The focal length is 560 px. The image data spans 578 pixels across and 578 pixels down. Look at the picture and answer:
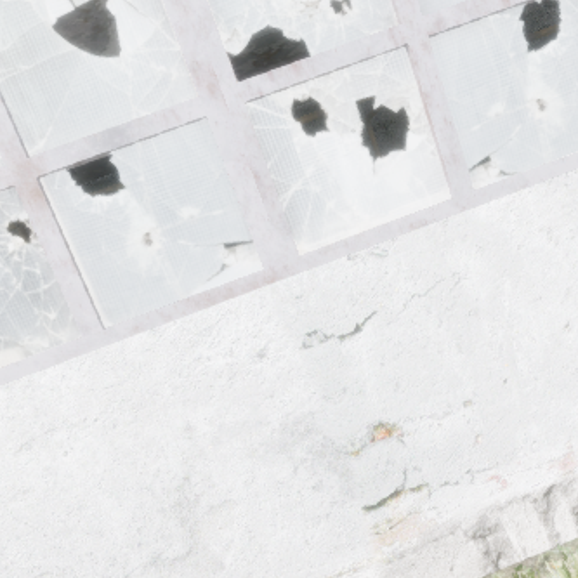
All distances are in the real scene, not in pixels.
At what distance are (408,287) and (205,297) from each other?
1415mm

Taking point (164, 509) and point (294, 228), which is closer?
point (164, 509)

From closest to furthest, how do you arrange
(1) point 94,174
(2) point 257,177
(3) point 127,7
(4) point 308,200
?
(2) point 257,177 < (3) point 127,7 < (1) point 94,174 < (4) point 308,200

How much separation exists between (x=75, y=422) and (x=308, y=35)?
12.2 metres

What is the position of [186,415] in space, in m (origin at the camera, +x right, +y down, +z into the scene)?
(-0.71, 0.90, 3.84)

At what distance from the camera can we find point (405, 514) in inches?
159

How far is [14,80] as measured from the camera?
10.2 m

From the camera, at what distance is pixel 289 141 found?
71.1 ft

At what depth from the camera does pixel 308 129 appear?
21720 mm

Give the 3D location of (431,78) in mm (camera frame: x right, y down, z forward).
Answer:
(961, -1396, 3825)

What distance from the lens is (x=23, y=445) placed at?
3757 mm

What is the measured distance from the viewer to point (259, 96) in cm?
374

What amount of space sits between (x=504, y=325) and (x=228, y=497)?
2.35 meters

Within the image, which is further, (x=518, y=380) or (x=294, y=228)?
(x=294, y=228)

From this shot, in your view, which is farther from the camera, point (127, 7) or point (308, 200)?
point (308, 200)

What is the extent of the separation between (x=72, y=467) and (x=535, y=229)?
365 centimetres

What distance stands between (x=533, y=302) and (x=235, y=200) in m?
18.4

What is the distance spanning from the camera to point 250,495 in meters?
3.92

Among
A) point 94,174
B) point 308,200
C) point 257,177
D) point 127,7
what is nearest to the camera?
point 257,177

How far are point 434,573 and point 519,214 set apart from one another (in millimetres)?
2756

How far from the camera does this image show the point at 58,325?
10097 mm

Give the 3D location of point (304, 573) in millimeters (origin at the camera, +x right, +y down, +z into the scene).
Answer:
(118, 2137, 4006)

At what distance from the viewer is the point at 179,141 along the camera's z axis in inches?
790
